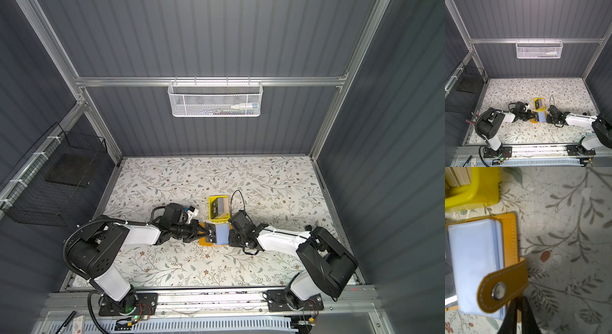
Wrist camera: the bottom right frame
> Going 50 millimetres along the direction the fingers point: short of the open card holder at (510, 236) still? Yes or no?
No
